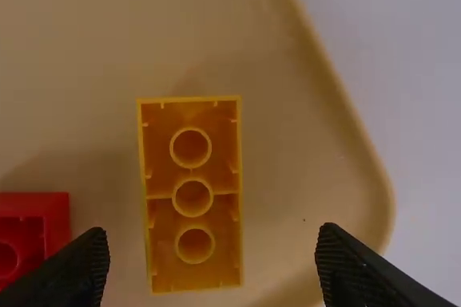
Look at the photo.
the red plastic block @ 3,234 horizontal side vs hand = left
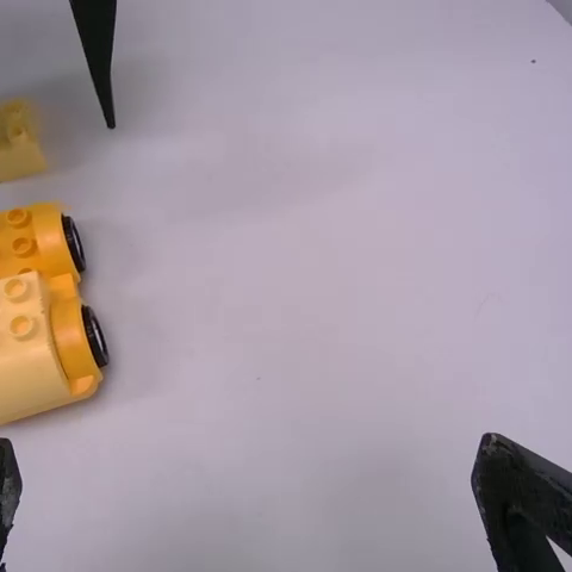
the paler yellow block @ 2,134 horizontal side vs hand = left
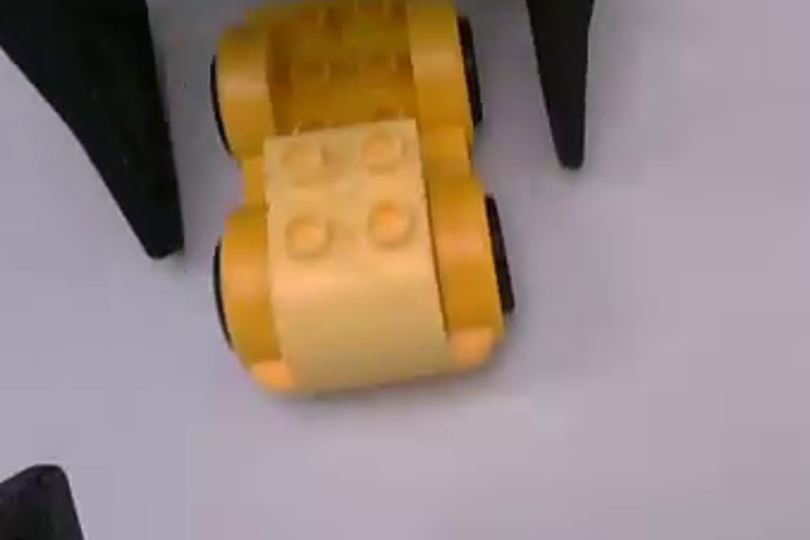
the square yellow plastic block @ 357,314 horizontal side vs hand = left
